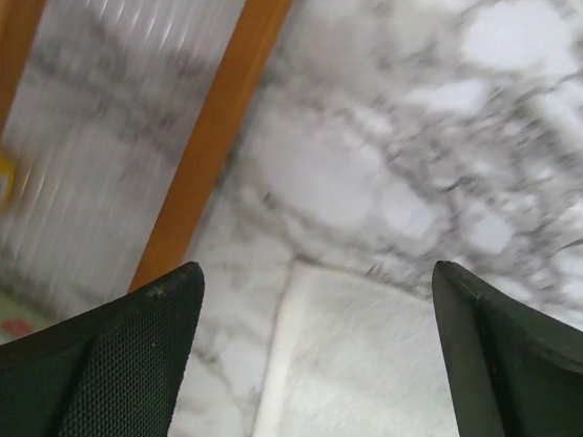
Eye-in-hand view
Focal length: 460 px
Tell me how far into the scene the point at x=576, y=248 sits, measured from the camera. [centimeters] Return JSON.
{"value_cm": 21.7}

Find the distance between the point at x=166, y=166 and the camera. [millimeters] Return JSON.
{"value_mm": 266}

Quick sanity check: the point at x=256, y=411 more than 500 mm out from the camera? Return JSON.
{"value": false}

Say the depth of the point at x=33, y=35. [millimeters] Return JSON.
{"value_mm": 104}

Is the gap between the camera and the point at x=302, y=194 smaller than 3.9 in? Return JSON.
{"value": false}

